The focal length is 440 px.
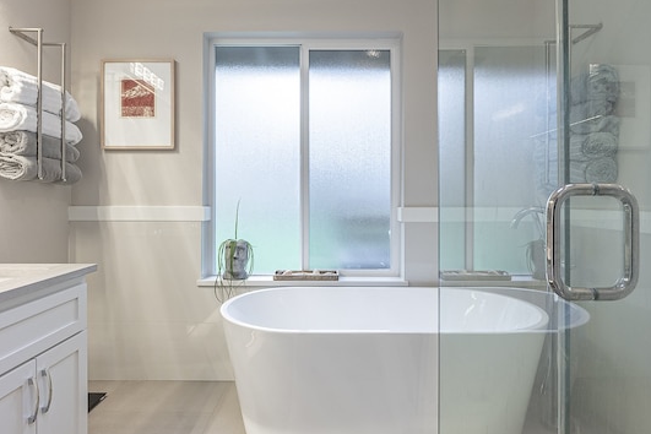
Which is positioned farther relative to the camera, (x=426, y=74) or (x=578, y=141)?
(x=426, y=74)

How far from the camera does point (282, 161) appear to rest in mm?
2925

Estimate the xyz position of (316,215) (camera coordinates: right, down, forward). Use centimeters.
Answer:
(-6, -1, 293)

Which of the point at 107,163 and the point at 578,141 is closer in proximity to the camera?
the point at 578,141

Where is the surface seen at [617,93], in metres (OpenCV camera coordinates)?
(0.66, -0.28, 0.99)

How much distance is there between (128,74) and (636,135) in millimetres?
2686

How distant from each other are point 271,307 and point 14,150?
4.88 ft

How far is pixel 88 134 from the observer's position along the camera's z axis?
2.76 metres

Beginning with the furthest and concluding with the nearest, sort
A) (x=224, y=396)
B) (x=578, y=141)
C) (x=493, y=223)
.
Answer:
(x=224, y=396)
(x=493, y=223)
(x=578, y=141)

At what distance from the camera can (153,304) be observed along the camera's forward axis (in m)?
2.75

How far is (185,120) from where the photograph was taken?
2.76 meters

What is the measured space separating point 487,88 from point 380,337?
3.33ft

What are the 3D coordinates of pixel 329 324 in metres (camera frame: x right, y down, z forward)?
(0.02, 0.64, 2.63)

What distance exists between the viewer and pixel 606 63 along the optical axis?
957 mm

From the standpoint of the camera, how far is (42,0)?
247 cm

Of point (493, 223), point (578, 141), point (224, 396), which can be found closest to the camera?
point (578, 141)

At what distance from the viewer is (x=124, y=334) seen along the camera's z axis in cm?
275

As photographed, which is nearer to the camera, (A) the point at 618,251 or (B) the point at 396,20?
(A) the point at 618,251

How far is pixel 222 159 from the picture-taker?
293 centimetres

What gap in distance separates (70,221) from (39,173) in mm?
679

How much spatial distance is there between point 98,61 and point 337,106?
1.51 m

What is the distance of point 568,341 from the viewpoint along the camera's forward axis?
0.97 meters

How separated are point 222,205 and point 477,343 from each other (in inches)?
80.6
